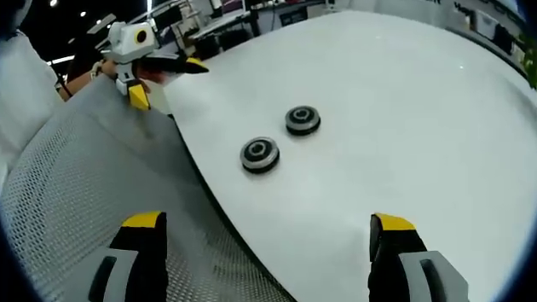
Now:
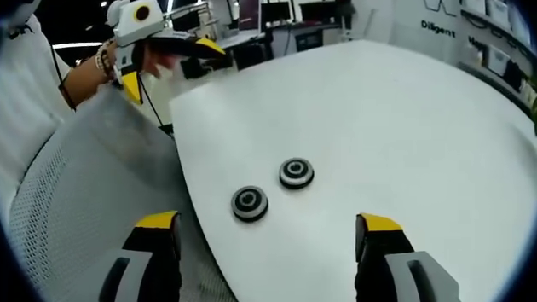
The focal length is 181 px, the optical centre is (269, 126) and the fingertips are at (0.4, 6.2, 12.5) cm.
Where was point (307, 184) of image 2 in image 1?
[314, 130]
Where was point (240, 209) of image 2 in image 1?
[250, 160]
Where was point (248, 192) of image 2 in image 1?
[257, 143]
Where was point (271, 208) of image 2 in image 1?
[282, 156]
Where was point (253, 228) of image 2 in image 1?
[265, 179]
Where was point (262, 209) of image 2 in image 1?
[273, 158]
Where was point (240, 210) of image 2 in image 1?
[250, 161]
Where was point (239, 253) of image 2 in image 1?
[255, 209]
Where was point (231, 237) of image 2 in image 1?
[243, 193]
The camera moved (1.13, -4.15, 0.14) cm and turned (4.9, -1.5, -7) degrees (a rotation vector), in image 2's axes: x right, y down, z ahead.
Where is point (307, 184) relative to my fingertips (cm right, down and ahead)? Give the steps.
Match in image 1: (314, 130)
Lens distortion: too large to triangulate
Depth by eye ≈ 20.9 cm
Right of the camera ≈ 4.7 cm
Down from the camera ≈ 7.0 cm
Offset = (right, down, depth) − fingertips = (4.7, 7.0, 20.9) − (0.4, 6.2, 12.5) = (4.3, 0.8, 8.4) cm
Is that point where the fingertips would close? no
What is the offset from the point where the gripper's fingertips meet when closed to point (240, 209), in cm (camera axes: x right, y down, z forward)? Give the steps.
Match in image 1: (250, 160)
Lens distortion: too large to triangulate
Depth by eye ≈ 18.2 cm
Right of the camera ≈ -3.1 cm
Down from the camera ≈ 9.1 cm
Offset = (right, down, depth) − fingertips = (-3.1, 9.1, 18.2) − (0.4, 6.2, 12.5) = (-3.5, 2.9, 5.7) cm
Is that point where the fingertips would close? no
